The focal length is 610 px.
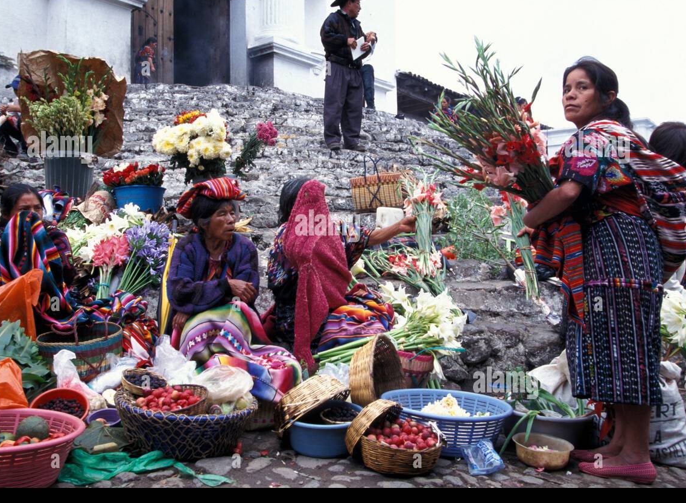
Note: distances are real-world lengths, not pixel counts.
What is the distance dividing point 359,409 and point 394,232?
1.17 m

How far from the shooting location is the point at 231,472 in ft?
8.81

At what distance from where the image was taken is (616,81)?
9.12 ft

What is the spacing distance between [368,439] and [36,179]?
543cm

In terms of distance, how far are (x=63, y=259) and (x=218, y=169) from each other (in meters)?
1.99

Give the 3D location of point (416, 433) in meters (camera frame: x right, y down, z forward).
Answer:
(0.33, 0.83, 2.78)

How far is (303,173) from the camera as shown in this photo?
325 inches

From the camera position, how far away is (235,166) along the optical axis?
597 cm

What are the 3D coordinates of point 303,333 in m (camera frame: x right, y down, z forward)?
(-0.23, 0.48, 3.57)

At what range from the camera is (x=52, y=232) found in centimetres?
375

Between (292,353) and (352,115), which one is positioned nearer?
(292,353)

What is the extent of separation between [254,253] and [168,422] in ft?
4.62

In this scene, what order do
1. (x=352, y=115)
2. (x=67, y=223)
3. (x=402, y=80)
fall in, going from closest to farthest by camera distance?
(x=67, y=223) → (x=352, y=115) → (x=402, y=80)

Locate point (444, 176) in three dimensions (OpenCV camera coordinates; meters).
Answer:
(1.55, -1.16, 9.36)

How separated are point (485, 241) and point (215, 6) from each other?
11.1m

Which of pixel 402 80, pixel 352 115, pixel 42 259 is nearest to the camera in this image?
pixel 42 259

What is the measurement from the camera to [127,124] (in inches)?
354

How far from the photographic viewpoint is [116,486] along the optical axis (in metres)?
2.49

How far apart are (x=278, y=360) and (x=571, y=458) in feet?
5.22

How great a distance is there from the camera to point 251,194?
282 inches

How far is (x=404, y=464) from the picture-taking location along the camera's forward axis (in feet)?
8.71

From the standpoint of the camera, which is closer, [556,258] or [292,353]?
[556,258]
